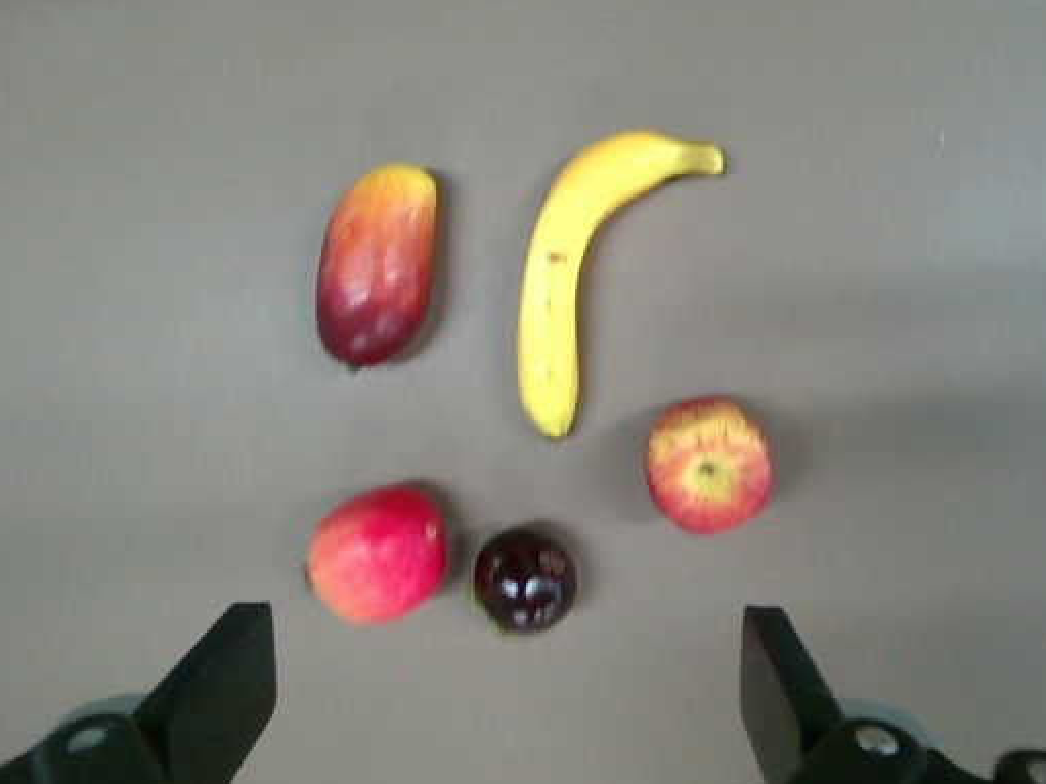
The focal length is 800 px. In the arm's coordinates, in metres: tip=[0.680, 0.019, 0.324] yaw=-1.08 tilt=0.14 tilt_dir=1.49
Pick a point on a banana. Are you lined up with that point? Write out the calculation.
Banana: pixel (621, 164)
Spot straight below the gripper: (604, 440)
Gap right in the image ≈ 0.015 m
Gap up in the image ≈ 0.160 m
Image right, in the arm's axes = (cos(yaw), sin(yaw)) = (cos(-1.08), sin(-1.08)) = (0.471, -0.882)
Image up, in the arm's axes = (-sin(yaw), cos(yaw)) = (0.882, 0.471)
Move = gap right × image right + gap up × image up = 0.015 × (0.471, -0.882) + 0.160 × (0.882, 0.471) = (0.148, 0.062) m
Target = tip + move = (0.680, 0.019) + (0.148, 0.062) = (0.828, 0.081) m
Distance to move = √(0.148² + 0.062²) = 0.160 m
Lined up (within 0.02 m)? 0.160 ≥ 0.02, so no
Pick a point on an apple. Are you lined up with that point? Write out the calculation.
Apple: pixel (375, 563)
Spot straight below the gripper: (604, 440)
Gap right in the image ≈ -0.124 m
Gap up in the image ≈ -0.060 m
Image right, in the arm's axes = (cos(yaw), sin(yaw)) = (cos(-1.08), sin(-1.08)) = (0.471, -0.882)
Image up, in the arm's axes = (-sin(yaw), cos(yaw)) = (0.882, 0.471)
Move = gap right × image right + gap up × image up = -0.124 × (0.471, -0.882) + (-0.060) × (0.882, 0.471) = (-0.111, 0.081) m
Target = tip + move = (0.680, 0.019) + (-0.111, 0.081) = (0.569, 0.100) m
Distance to move = √((-0.111)² + 0.081²) = 0.137 m
Lined up (within 0.02 m)? 0.137 ≥ 0.02, so no
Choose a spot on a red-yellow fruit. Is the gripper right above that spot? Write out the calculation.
Red-yellow fruit: pixel (375, 265)
Spot straight below the gripper: (604, 440)
Gap right in the image ≈ -0.122 m
Gap up in the image ≈ 0.106 m
Image right, in the arm's axes = (cos(yaw), sin(yaw)) = (cos(-1.08), sin(-1.08)) = (0.471, -0.882)
Image up, in the arm's axes = (-sin(yaw), cos(yaw)) = (0.882, 0.471)
Move = gap right × image right + gap up × image up = -0.122 × (0.471, -0.882) + 0.106 × (0.882, 0.471) = (0.036, 0.158) m
Target = tip + move = (0.680, 0.019) + (0.036, 0.158) = (0.716, 0.177) m
Distance to move = √(0.036² + 0.158²) = 0.162 m
Lined up (within 0.02 m)? 0.162 ≥ 0.02, so no
